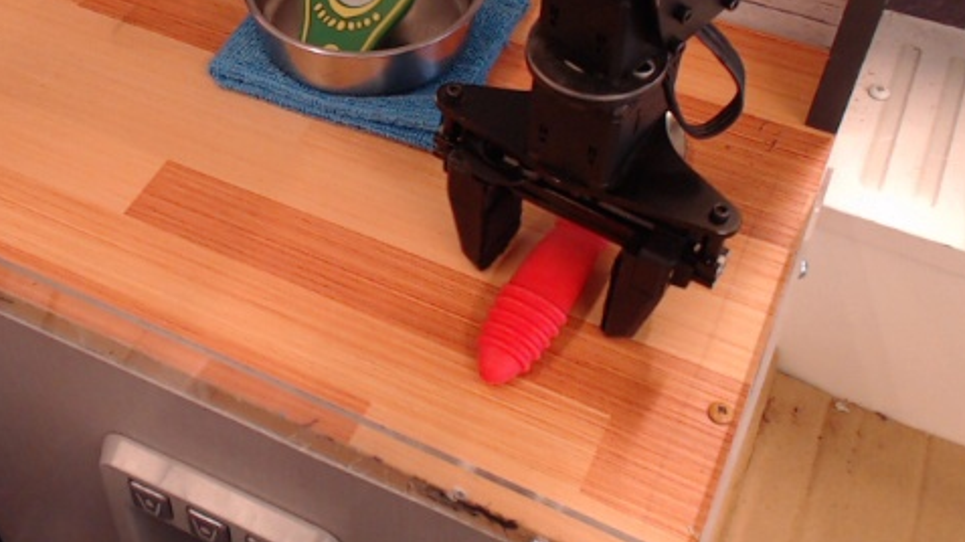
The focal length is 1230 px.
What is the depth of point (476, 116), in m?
0.393
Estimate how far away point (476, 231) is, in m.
0.417
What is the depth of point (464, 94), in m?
0.399
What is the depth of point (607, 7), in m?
0.318
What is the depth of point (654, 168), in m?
0.375
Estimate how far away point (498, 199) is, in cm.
41.9
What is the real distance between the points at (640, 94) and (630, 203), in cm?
4.4
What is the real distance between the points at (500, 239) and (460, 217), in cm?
2.7
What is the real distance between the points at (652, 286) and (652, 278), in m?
0.004
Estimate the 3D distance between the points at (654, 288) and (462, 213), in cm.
7.0
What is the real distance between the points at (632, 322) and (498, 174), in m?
0.064
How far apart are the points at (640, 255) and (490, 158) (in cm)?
5.9
